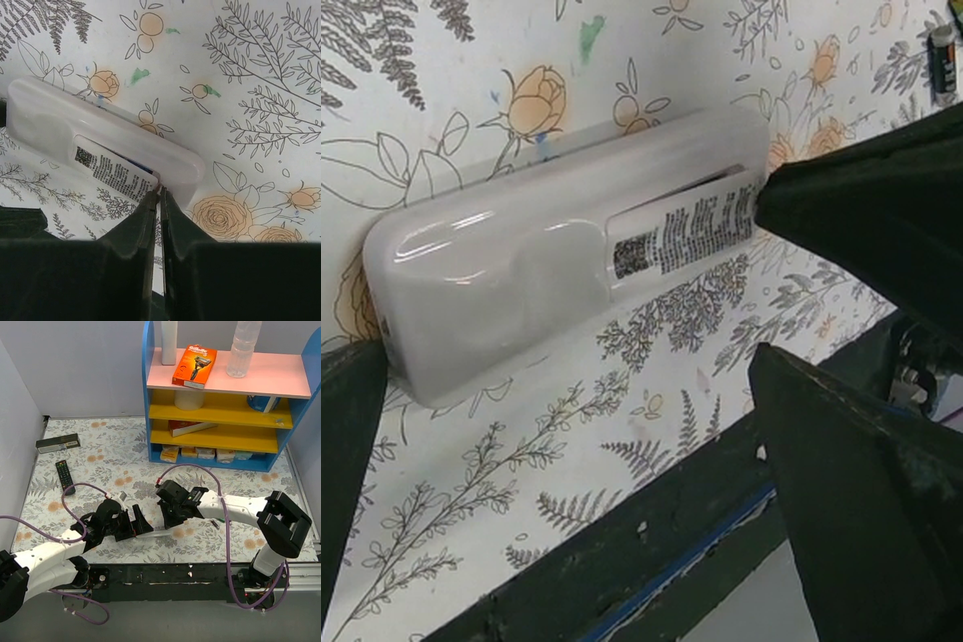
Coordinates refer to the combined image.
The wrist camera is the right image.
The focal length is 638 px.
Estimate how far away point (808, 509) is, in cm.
11.5
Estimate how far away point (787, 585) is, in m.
0.41
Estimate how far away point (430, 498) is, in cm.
17.9
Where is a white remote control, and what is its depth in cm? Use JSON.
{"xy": [555, 235], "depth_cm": 14.9}
